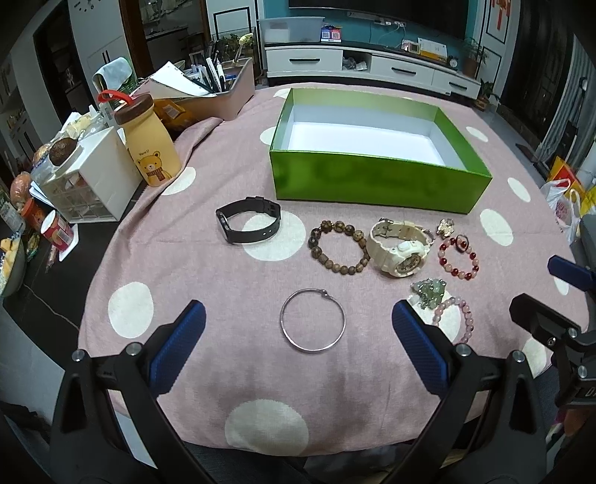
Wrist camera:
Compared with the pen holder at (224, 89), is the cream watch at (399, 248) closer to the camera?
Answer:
Yep
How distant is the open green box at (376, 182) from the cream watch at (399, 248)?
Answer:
3.3 in
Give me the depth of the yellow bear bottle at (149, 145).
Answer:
10.2 in
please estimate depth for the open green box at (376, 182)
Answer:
9.5 in
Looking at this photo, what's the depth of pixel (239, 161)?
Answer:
13.0 in
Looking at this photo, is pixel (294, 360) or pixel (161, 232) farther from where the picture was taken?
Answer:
Pixel (161, 232)
